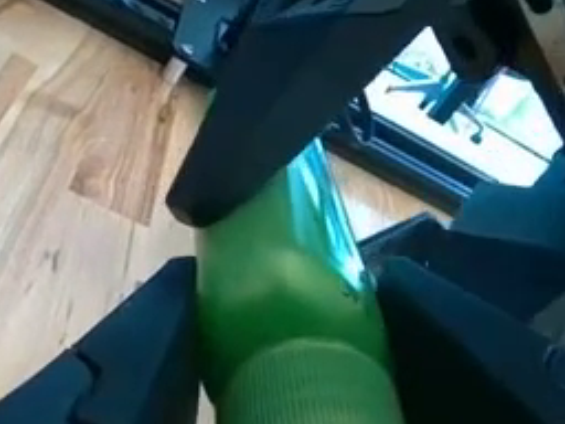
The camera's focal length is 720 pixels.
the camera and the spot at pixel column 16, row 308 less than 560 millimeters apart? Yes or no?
yes
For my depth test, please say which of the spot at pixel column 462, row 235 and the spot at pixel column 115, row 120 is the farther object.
the spot at pixel column 115, row 120
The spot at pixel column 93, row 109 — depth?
approx. 403 millimeters
